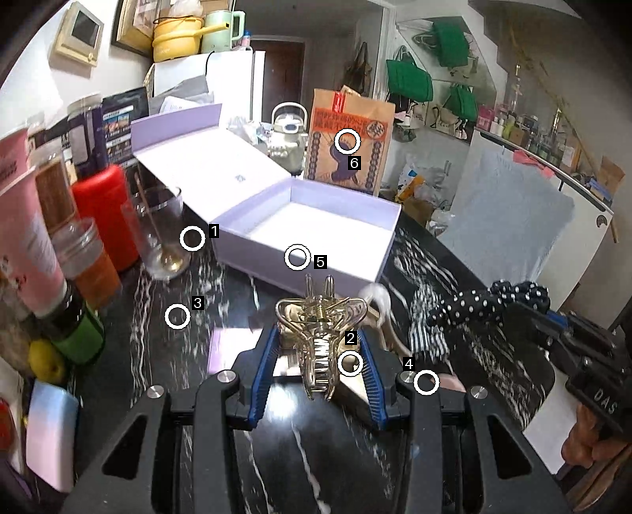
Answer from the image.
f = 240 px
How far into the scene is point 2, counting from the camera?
99 mm
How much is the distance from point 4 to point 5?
207 mm
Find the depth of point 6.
402 mm
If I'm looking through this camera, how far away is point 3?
249 mm
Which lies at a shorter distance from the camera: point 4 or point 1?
point 4
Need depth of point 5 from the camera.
264 mm
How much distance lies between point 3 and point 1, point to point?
165 mm
